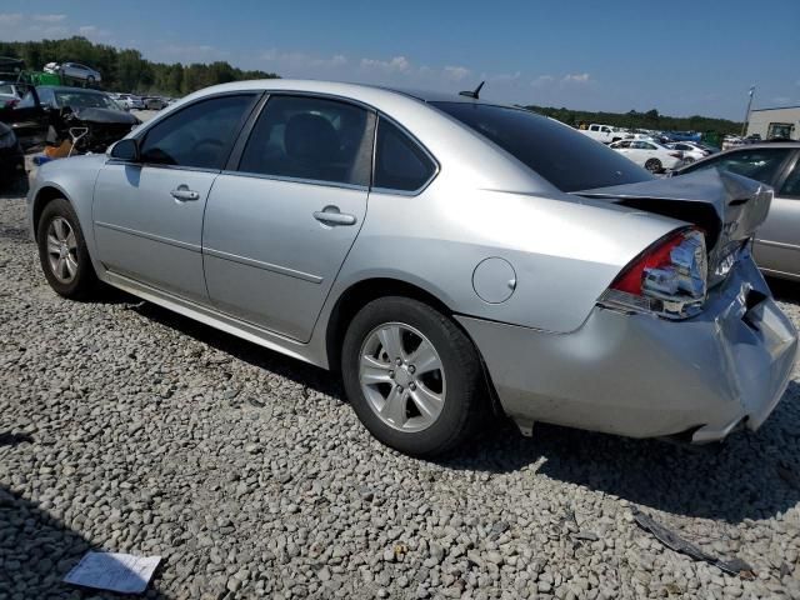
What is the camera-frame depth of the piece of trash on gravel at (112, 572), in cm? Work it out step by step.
Opposite edges: (63, 580), (161, 556)
Real size across the line of sight ~ 32.3 cm
Size in pixels = sqrt((161 - 63)**2 + (580 - 556)**2) = 101 px
Focal length ~ 630 px
Depth = focal length * real size / size in pixels = 630 * 32.3 / 101 = 201.5 cm
